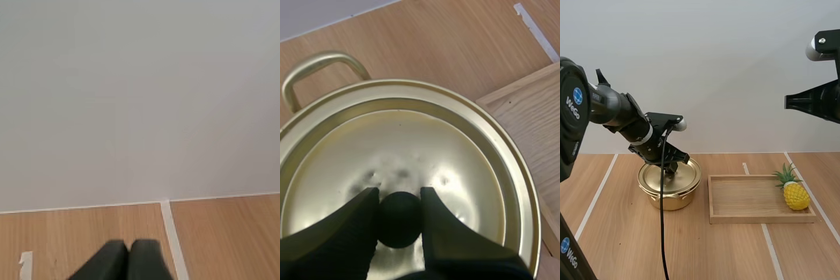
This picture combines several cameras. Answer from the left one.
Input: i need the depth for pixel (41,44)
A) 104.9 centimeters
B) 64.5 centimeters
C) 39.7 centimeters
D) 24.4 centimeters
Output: C
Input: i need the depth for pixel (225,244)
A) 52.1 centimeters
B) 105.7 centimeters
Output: A
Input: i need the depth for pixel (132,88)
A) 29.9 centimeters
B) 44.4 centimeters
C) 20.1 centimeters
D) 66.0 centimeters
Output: B
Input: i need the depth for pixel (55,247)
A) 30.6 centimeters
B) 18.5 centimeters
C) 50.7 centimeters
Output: C
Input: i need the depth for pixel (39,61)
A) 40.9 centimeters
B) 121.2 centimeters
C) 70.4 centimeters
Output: A
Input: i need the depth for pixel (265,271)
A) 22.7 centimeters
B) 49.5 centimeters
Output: B
